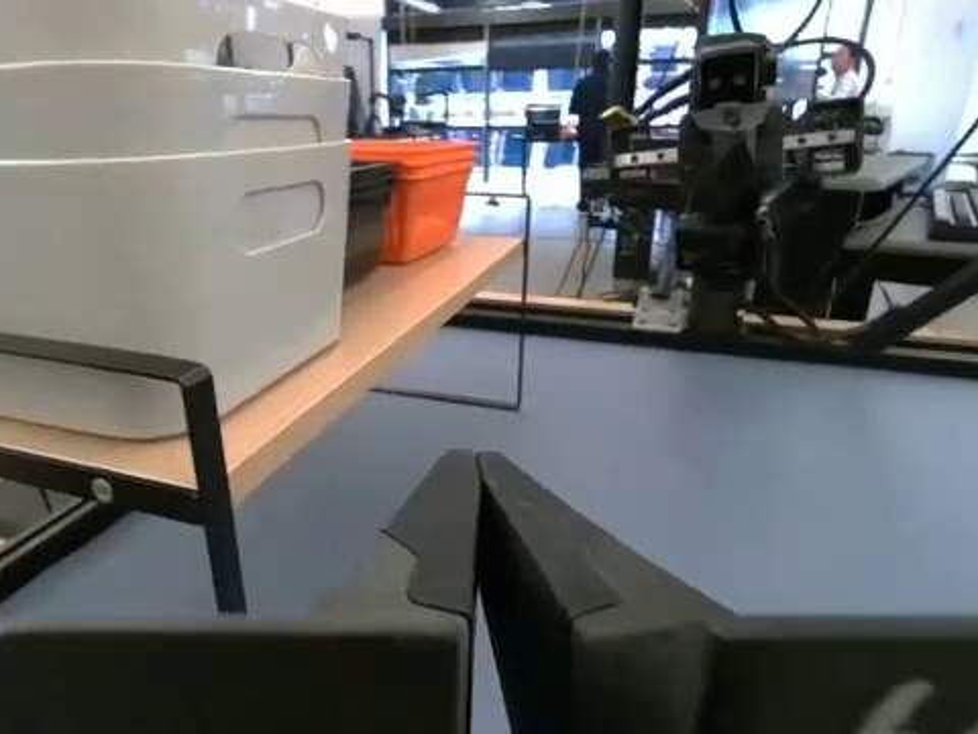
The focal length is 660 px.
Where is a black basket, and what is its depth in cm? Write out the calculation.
Position in the image: (369, 174)
Endpoints: (366, 275), (373, 163)
Span in the image = √((373 - 366)² + (275 - 163)²) = 112 px
True span ≈ 6.8 cm
Depth = focal length · true span / span in the image = 660 · 6.8 / 112 = 40.1 cm
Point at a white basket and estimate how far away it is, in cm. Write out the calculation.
Position in the image: (51, 111)
Endpoints: (51, 64), (51, 158)
Span in the image = 158 - 64 = 94 px
True span ≈ 2.2 cm
Depth = focal length · true span / span in the image = 660 · 2.2 / 94 = 15.4 cm
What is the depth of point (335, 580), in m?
0.368
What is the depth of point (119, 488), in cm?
18.6
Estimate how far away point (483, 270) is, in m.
0.440
